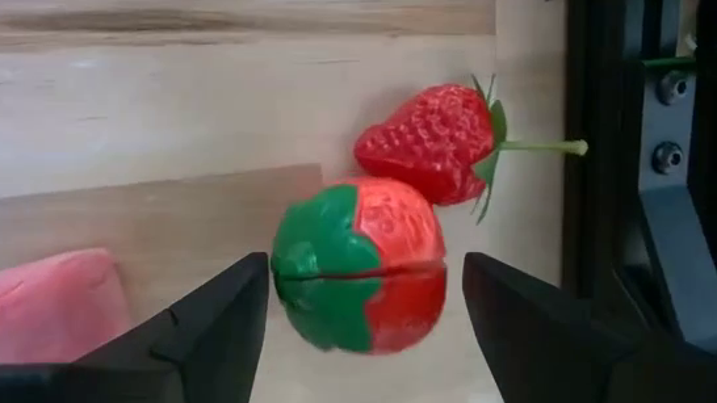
On the horizontal axis of the image, the strawberry at (431, 147) is positioned relative to the gripper on the right.
Toward the strawberry at (431, 147), the red-and-green fruit at (359, 285) must move in the image in this vertical direction: up.
